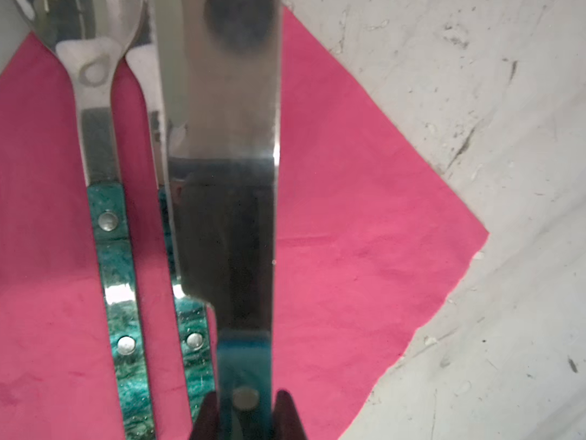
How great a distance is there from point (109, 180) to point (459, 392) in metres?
0.209

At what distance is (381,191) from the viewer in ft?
0.543

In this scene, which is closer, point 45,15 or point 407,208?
point 45,15

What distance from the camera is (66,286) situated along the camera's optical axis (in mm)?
128

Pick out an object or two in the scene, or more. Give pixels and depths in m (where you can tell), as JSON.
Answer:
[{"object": "knife", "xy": [228, 121]}, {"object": "fork", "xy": [195, 342], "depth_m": 0.143}]

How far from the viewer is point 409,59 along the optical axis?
0.518 feet

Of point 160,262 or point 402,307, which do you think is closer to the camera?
point 160,262

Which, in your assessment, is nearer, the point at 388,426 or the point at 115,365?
the point at 115,365

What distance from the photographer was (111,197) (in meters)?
0.118

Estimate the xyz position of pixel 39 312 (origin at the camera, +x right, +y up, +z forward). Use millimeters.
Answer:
(-94, -32, 126)

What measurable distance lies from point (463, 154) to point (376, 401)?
0.123m

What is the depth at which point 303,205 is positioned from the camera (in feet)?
0.505

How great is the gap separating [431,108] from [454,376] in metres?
0.136

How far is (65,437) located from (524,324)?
0.235 meters

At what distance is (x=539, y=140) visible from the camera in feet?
0.632

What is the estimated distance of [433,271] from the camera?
0.184 metres

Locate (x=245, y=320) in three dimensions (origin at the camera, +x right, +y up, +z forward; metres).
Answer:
(-0.010, -0.018, 0.072)

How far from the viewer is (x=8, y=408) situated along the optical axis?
0.424ft
